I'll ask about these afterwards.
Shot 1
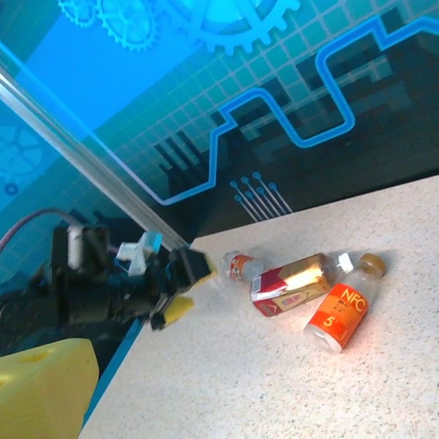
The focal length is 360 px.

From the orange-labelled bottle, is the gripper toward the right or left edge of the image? left
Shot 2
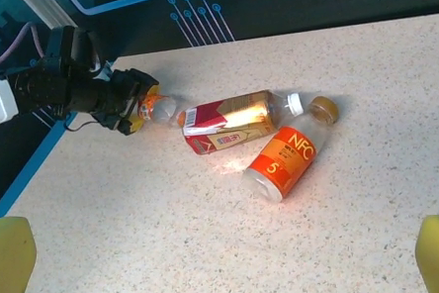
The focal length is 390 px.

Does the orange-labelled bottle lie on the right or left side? right
